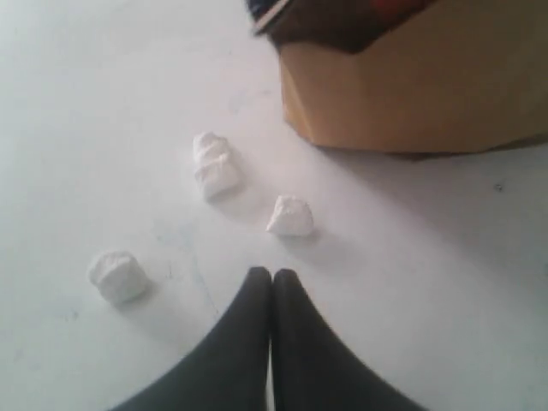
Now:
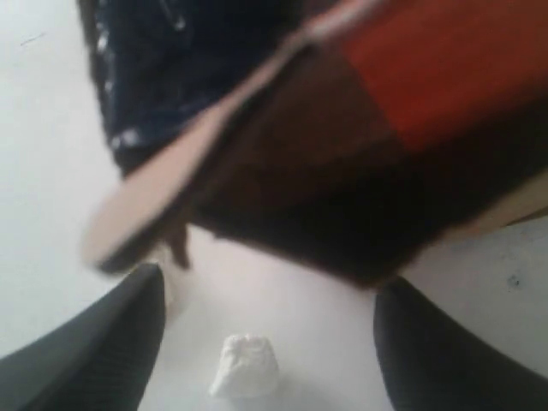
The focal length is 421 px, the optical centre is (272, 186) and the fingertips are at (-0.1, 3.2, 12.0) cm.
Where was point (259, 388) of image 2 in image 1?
[299, 228]
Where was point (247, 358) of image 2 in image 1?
[292, 209]
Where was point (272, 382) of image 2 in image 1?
[308, 226]
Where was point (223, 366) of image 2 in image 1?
[275, 212]
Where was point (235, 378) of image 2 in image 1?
[284, 220]
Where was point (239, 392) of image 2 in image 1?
[286, 230]
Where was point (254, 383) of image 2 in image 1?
[296, 224]
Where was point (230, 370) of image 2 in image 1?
[281, 214]
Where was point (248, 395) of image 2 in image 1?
[292, 234]
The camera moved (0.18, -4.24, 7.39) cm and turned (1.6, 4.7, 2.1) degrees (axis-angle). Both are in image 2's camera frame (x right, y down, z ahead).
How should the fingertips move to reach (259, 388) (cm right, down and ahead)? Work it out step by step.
Match in image 1: (299, 228)
Lens distortion: small
With the camera's turn undone = (299, 228) rotated by (-1.6, -4.7, -2.1) degrees = (266, 239)
Shift in y = 239 - 388 = -149 px
Pixels from centre = 239 - 186 = 53 px
Depth = (focal length * move down - pixels from centre * move ahead) / shift = (421 * (-4.24) - 53 * 7.39) / (-149) = (-1785.04 - 391.67) / (-149) = -2176.71 / (-149) = 14.6 cm
Right of the camera = (x - centre x) * depth / focal length = (259 - 272) * 14.6 / 421 = -0.5 cm
Down from the camera = (y - centre y) * depth / focal length = (388 - 186) * 14.6 / 421 = 7.0 cm
Offset = (right, down, depth) - fingertips = (-0.5, 7.0, 14.6) - (-0.1, 3.2, 12.0) = (-0.4, 3.8, 2.6) cm
Between the fingers? no
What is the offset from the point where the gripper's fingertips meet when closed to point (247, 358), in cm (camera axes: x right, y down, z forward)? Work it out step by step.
Match in image 1: (292, 209)
Lens distortion: small
With the camera's turn undone = (292, 209) rotated by (-1.6, -4.7, -2.1) degrees = (259, 221)
Shift in y = 221 - 358 = -137 px
Pixels from centre = 221 - 186 = 35 px
Depth = (focal length * move down - pixels from centre * move ahead) / shift = (421 * (-4.24) - 35 * 7.39) / (-137) = (-1785.04 - 258.65) / (-137) = -2043.69 / (-137) = 14.9 cm
Right of the camera = (x - centre x) * depth / focal length = (247 - 272) * 14.9 / 421 = -0.9 cm
Down from the camera = (y - centre y) * depth / focal length = (358 - 186) * 14.9 / 421 = 6.1 cm
Offset = (right, down, depth) - fingertips = (-0.9, 6.1, 14.9) - (-0.1, 3.2, 12.0) = (-0.8, 2.9, 2.9) cm
Between the fingers? no
